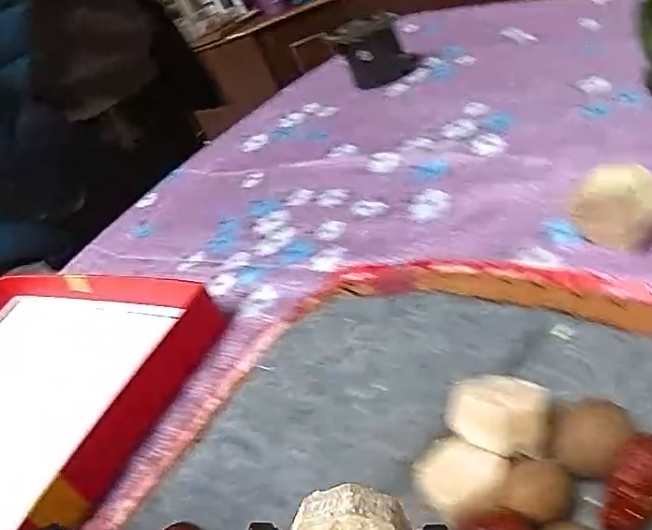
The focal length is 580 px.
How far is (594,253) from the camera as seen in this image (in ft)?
0.783

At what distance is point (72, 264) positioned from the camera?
480 mm

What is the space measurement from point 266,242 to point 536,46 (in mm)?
329

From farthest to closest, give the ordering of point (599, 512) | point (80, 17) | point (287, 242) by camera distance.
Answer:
1. point (80, 17)
2. point (287, 242)
3. point (599, 512)

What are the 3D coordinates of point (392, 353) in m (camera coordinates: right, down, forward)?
(0.027, 0.035, 0.229)

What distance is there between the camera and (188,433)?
0.783ft

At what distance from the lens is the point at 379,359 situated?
229 mm

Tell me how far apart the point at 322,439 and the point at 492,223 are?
145mm

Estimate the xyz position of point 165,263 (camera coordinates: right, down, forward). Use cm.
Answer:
(-11.5, -0.4, 40.5)

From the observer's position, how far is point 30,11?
511mm

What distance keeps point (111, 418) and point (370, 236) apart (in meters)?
0.168

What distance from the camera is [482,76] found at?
467mm

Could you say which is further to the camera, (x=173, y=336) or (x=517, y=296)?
(x=173, y=336)

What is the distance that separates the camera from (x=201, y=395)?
26.9cm

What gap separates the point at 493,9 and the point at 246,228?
452 mm

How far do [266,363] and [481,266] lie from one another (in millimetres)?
103

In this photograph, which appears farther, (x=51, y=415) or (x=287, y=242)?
(x=287, y=242)

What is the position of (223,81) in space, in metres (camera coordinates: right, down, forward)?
(-0.306, -0.564, 1.674)

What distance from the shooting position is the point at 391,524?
102 mm

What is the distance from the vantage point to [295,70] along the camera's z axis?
1.562 metres

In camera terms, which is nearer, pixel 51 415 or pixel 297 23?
pixel 51 415

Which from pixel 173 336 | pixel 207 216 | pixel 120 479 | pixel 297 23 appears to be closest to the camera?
pixel 120 479

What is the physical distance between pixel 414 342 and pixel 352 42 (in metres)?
0.377
